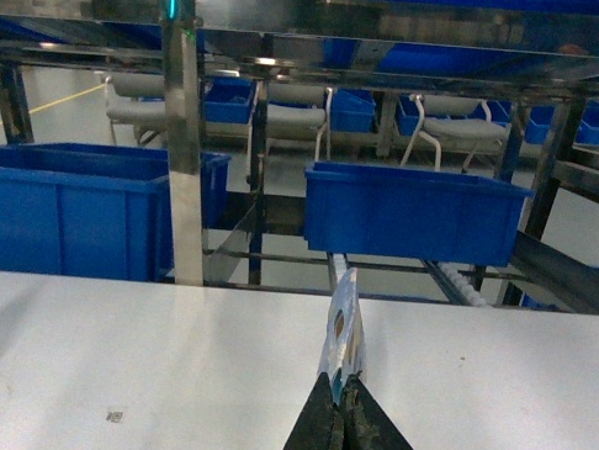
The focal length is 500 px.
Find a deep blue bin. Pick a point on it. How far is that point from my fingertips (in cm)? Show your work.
Where the fingertips would meet: pixel (337, 387), depth ≈ 10.1 cm
Deep blue bin: pixel (364, 208), depth ≈ 104.2 cm
Forward = object depth - fingertip depth = 104.2 - 10.1 = 94.1 cm
Right of the fingertips ≈ 14.1 cm
Down from the fingertips ≈ -16.3 cm
Straight-line distance = sqrt(forward^2 + right^2 + down^2) = sqrt(94.1^2 + 14.1^2 + (-16.3)^2) = 96.5 cm
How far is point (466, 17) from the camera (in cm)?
48.8
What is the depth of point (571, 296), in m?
0.933
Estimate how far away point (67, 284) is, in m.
0.646
